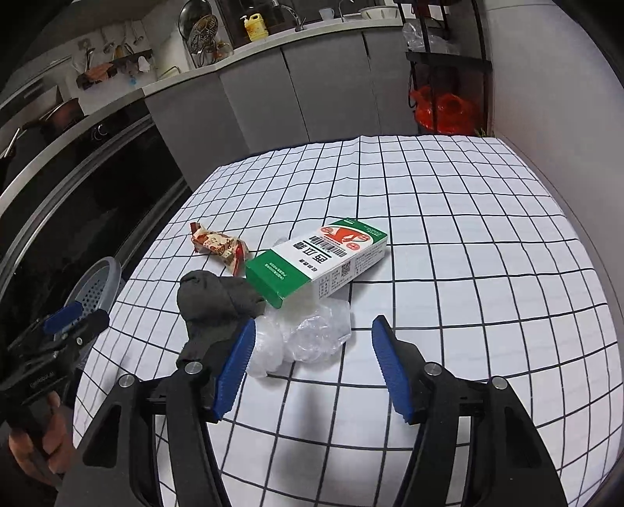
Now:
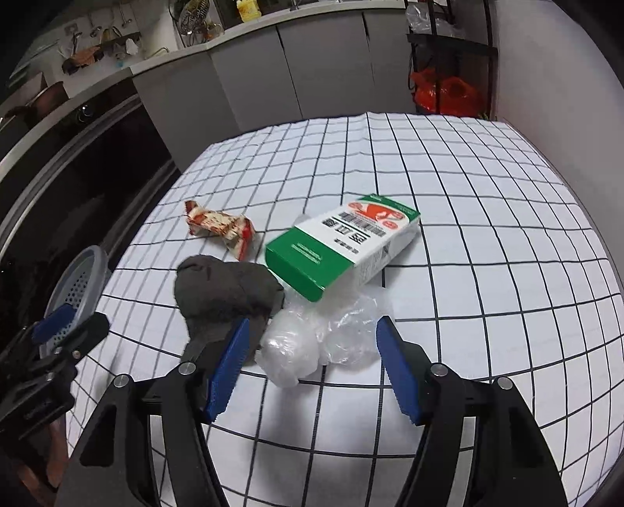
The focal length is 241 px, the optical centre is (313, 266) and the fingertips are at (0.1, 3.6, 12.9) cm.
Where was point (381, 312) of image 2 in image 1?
[336, 320]
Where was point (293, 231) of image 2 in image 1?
[268, 253]
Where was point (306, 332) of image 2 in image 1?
[273, 333]
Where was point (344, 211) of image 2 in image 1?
[315, 235]
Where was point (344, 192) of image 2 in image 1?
[326, 216]
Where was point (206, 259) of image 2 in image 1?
[203, 273]
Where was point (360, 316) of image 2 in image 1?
[317, 322]
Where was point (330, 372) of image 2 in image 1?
[297, 369]
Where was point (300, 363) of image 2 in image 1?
[266, 358]
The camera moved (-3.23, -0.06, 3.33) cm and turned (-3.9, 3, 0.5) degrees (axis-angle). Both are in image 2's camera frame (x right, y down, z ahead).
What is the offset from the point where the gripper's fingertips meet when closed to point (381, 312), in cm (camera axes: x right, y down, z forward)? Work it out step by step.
Match in image 1: (336, 320)
Lens distortion: small
Without the rotation = (336, 320) rotated by (3.9, -3, -0.5) degrees = (323, 303)
Shift in x = 323 - 381 = -58 px
Pixels from centre = 323 - 313 = 10 px
Depth = (focal length × move right - pixels from centre × move ahead) / shift = (241 × (-3.23) - 10 × 3.33) / (-58) = (-778.43 - 33.3) / (-58) = -811.73 / (-58) = 14.0 cm
Right of the camera ≈ 4.1 cm
Down from the camera ≈ 2.8 cm
From the fingertips = (right, down, depth) - fingertips = (4.1, 2.8, 14.0) - (0.1, 3.6, 12.9) = (4.0, -0.8, 1.1) cm
If I closed now, would that point be between the fingertips? maybe
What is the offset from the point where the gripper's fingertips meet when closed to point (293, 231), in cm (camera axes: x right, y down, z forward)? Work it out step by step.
Match in image 1: (268, 253)
Lens distortion: small
Without the rotation = (268, 253) rotated by (3.9, -3, -0.5) degrees = (254, 237)
Shift in x = 254 - 293 = -39 px
Pixels from centre = 254 - 313 = -59 px
Depth = (focal length × move right - pixels from centre × move ahead) / shift = (241 × (-3.23) - (-59) × 3.33) / (-39) = (-778.43 - (-196.47)) / (-39) = -581.96 / (-39) = 14.9 cm
Right of the camera = (x - centre x) × depth / focal length = (293 - 313) × 14.9 / 241 = -1.2 cm
Down from the camera = (y - centre y) × depth / focal length = (231 - 266) × 14.9 / 241 = -2.2 cm
From the fingertips = (right, down, depth) - fingertips = (-1.2, -2.2, 14.9) - (0.1, 3.6, 12.9) = (-1.3, -5.8, 2.0) cm
If I closed now, would that point be between the fingertips? no
